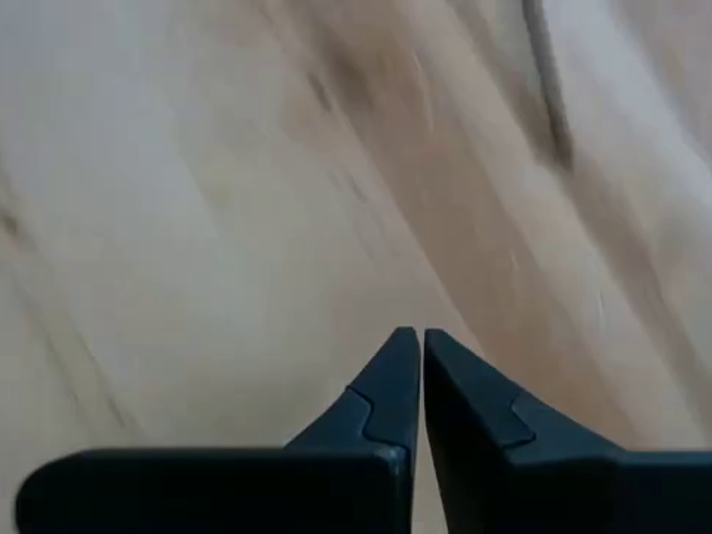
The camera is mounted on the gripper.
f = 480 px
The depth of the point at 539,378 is 13.2 cm.
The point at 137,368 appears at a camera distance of 13.0 cm.
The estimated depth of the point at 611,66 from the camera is 14.1 cm.
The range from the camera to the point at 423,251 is 13.5 cm.
